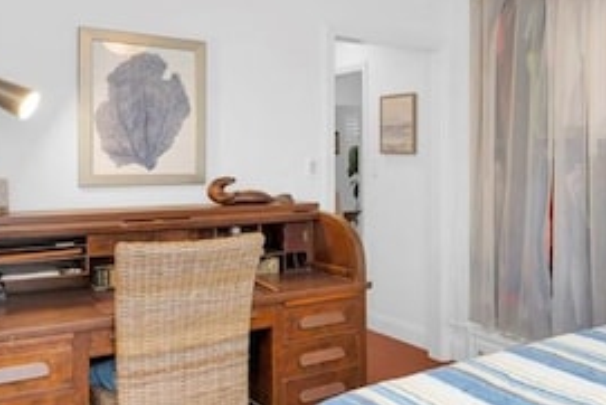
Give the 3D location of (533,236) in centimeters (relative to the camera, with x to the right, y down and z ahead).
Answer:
(133, 20, 358)

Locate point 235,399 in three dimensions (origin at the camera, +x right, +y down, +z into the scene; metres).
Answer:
(-0.22, 0.75, 2.67)

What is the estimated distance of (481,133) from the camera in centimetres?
392

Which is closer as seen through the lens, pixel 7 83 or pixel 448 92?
pixel 7 83

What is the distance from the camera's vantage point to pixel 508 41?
12.2 feet

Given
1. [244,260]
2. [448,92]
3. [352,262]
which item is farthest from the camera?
[448,92]

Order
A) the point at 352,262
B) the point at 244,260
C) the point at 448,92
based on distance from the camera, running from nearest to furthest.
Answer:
the point at 244,260 < the point at 352,262 < the point at 448,92

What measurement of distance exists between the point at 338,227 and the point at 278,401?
85 centimetres

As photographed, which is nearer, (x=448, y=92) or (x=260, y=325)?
(x=260, y=325)

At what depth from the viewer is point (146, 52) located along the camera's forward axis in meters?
3.39

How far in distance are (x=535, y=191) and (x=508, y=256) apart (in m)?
0.46

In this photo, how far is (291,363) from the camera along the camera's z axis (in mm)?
2899

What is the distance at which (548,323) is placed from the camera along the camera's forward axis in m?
3.53

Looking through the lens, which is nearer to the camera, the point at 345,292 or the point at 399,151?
the point at 345,292

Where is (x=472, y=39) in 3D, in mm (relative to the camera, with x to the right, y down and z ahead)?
(1088, -1050, 3996)

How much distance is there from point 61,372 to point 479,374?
145 centimetres

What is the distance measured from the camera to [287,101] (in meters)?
3.74

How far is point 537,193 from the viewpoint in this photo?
354cm

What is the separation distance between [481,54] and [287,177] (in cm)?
142

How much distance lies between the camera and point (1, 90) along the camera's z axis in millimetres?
2906

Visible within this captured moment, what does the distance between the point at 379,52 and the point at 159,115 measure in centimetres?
211

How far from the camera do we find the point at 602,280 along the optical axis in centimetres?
319

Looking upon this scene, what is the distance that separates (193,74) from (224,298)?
1.38 m
